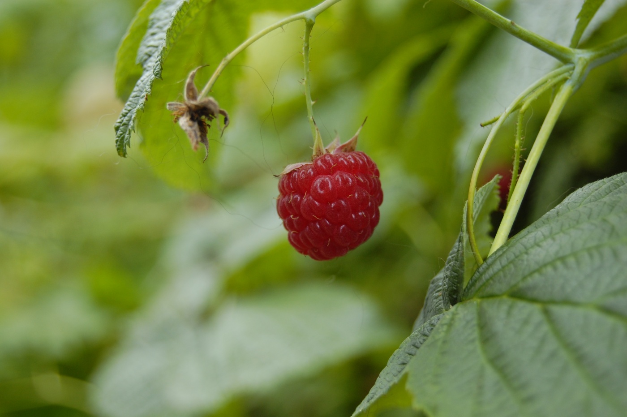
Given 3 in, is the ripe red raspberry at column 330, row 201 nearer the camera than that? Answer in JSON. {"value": false}
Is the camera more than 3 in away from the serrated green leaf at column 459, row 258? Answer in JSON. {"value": true}
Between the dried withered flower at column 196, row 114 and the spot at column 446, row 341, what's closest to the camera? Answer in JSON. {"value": "spot at column 446, row 341"}
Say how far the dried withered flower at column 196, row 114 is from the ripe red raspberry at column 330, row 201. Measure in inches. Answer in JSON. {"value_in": 1.1}
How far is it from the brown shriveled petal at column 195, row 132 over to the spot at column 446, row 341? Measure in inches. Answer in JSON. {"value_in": 2.2}
